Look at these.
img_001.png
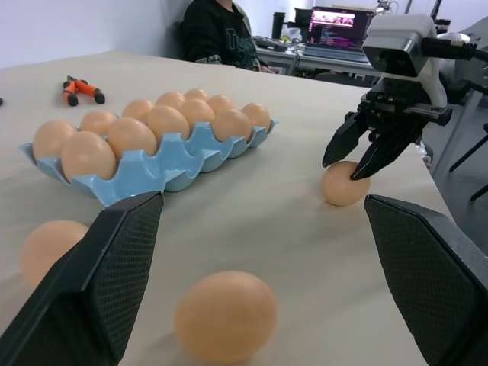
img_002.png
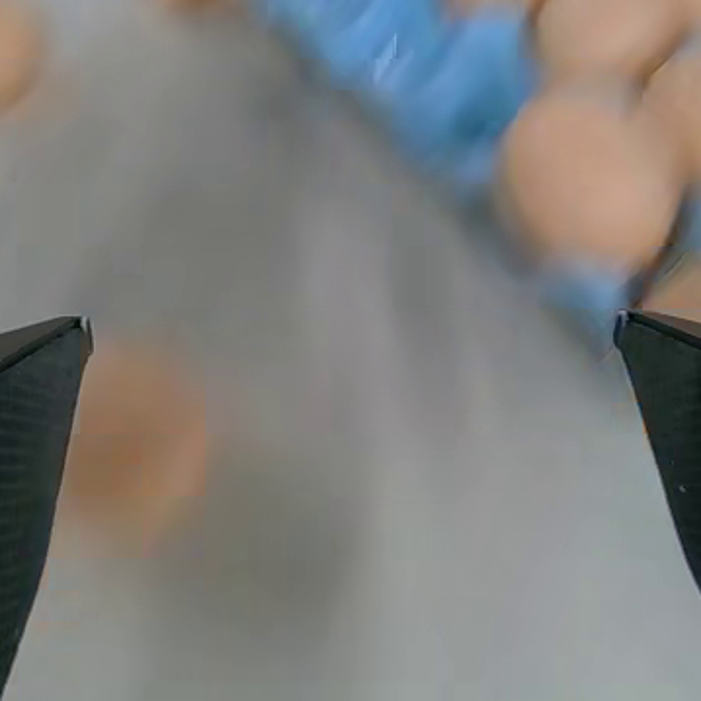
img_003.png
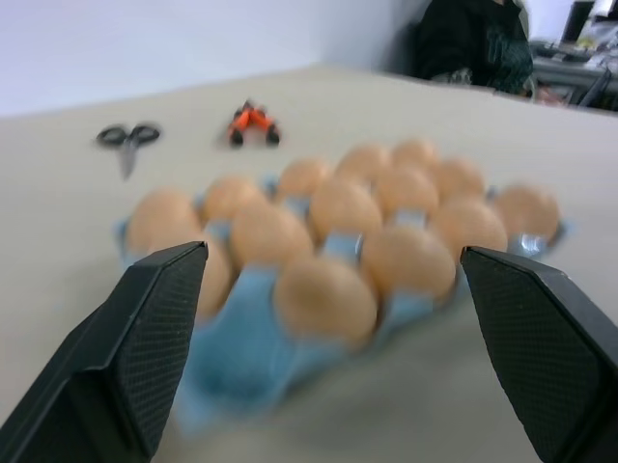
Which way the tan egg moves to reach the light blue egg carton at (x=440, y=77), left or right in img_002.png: left.
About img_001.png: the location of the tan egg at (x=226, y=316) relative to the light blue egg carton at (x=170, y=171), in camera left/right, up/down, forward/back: 2 in to the right, 3 in down and 5 in back
